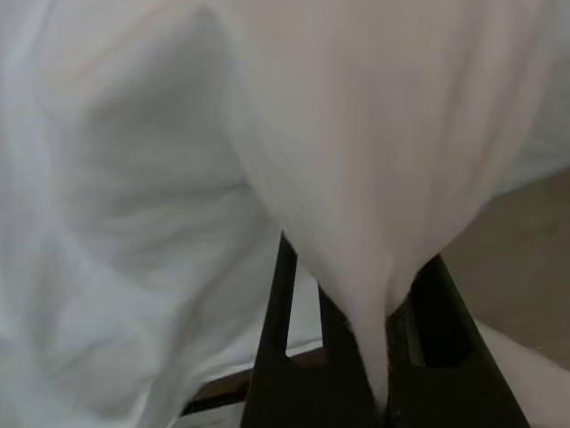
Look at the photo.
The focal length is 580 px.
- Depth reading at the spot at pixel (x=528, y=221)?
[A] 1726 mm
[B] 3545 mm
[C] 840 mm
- C
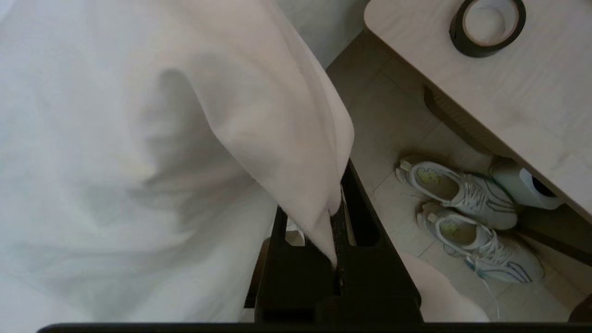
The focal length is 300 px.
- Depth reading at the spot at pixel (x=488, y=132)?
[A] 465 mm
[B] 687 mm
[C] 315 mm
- C
